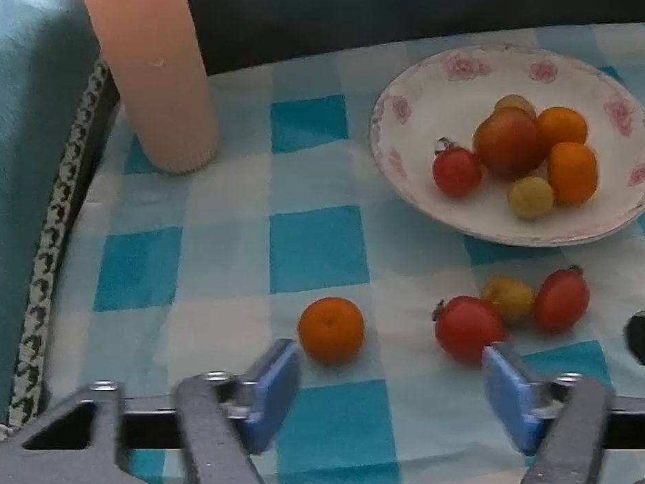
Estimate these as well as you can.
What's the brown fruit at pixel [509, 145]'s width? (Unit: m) The brown fruit at pixel [509, 145]: about 0.040 meters.
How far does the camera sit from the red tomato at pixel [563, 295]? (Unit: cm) Close to 24.8 centimeters.
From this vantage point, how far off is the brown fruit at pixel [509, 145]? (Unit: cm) That's 29.2 centimeters.
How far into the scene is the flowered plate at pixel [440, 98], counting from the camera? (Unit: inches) The depth is 13.9 inches.
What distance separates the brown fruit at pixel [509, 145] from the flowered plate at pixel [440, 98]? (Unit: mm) About 83 millimeters apart.
